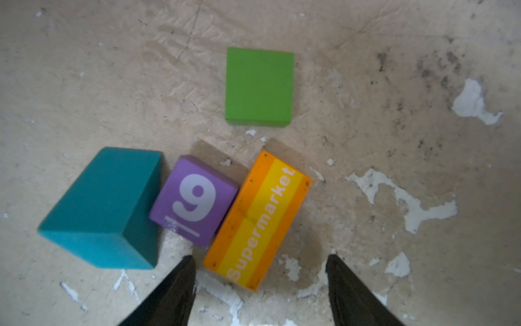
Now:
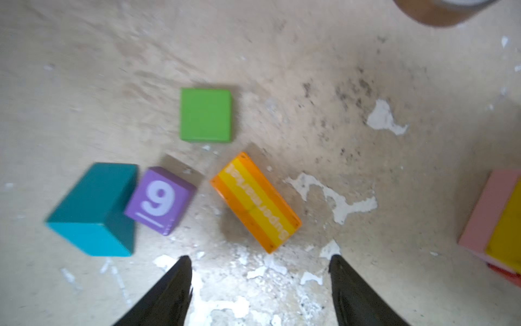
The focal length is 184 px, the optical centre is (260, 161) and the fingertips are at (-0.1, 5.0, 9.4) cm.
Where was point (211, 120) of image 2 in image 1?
[268, 93]
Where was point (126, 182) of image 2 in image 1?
[149, 175]
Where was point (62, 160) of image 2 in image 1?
[60, 143]
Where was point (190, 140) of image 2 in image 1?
[236, 120]
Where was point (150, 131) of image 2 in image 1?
[178, 108]
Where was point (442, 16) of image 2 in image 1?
out of view
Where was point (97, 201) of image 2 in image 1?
[111, 200]
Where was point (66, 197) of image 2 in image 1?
[66, 192]
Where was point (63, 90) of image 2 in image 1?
[60, 47]
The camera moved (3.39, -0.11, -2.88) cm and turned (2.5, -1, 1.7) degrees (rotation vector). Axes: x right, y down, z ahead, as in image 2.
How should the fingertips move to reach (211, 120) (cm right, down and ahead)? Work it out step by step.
Same point in image 1: (268, 93)
Lens distortion: small
Without the rotation = (268, 93) rotated by (-2.5, 1, -1.7) degrees = (269, 102)
Shift in x = 269 - 211 = 58 px
Pixels from centre = 269 - 260 = 9 px
Depth = (focal length * move right - pixels from centre * move ahead) / shift = (184 * 3.39 - 9 * (-2.88)) / 58 = (623.76 - (-25.92)) / 58 = 649.68 / 58 = 11.2 cm
Right of the camera = (x - centre x) * depth / focal length = (211 - 260) * 11.2 / 184 = -3.0 cm
Down from the camera = (y - centre y) * depth / focal length = (120 - 161) * 11.2 / 184 = -2.5 cm
From the fingertips = (right, down, depth) - fingertips = (-3.0, -2.5, 11.2) - (-0.1, 5.0, 9.4) = (-2.9, -7.5, 1.8) cm
Between the fingers? no
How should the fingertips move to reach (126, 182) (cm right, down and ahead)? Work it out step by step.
Same point in image 1: (149, 175)
Lens distortion: small
Without the rotation = (149, 175) rotated by (-2.5, 1, -1.7) degrees = (153, 186)
Shift in x = 153 - 126 = 27 px
Pixels from centre = 153 - 260 = -107 px
Depth = (focal length * move right - pixels from centre * move ahead) / shift = (184 * 3.39 - (-107) * (-2.88)) / 27 = (623.76 - 308.16) / 27 = 315.6 / 27 = 11.7 cm
Right of the camera: about -8.6 cm
Down from the camera: about 1.2 cm
From the fingertips = (right, down, depth) - fingertips = (-8.6, 1.2, 11.7) - (-0.1, 5.0, 9.4) = (-8.5, -3.8, 2.3) cm
Between the fingers? no
